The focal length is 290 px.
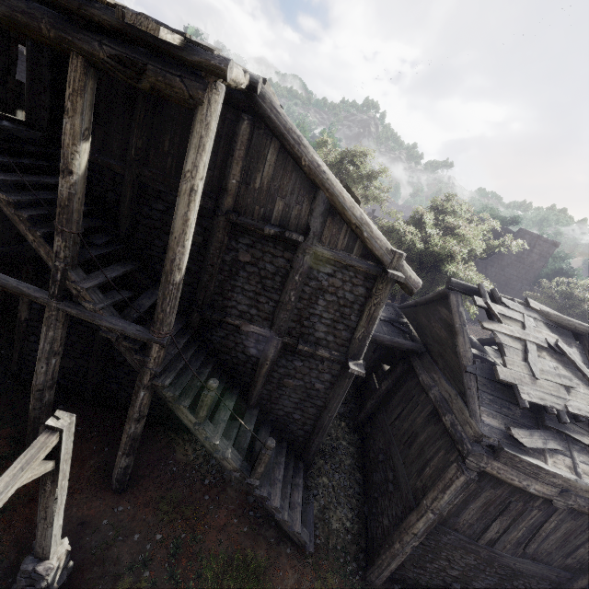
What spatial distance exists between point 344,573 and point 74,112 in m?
12.9

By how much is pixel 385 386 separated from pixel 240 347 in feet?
21.5

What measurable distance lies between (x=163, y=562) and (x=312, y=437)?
507cm

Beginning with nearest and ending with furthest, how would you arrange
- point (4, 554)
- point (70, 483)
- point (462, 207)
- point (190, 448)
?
point (4, 554)
point (70, 483)
point (190, 448)
point (462, 207)

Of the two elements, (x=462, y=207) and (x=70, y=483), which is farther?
(x=462, y=207)

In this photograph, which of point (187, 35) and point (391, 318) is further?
point (391, 318)

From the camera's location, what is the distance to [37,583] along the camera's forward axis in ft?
18.7

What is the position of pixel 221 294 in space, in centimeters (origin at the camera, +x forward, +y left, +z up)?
(862, 214, -1)

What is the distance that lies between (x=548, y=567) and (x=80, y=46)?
16148mm

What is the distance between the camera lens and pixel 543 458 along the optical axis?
754 cm

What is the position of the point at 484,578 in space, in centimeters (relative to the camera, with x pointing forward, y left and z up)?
(848, -548, -818)

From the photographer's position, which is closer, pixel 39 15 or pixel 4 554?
pixel 39 15

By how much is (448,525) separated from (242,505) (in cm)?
589

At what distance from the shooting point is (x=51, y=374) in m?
7.12

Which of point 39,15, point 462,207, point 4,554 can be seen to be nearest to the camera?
point 39,15

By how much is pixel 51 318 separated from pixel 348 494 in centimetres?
1052

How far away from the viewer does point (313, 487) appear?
33.5 feet

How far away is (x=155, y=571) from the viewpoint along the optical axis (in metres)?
7.11

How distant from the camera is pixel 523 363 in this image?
8414 millimetres

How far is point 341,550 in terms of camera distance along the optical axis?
29.1ft

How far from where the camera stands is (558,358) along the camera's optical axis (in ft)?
30.6

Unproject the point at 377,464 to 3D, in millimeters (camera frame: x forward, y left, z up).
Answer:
(10672, -3018, -6153)

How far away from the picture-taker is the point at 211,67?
15.7 feet
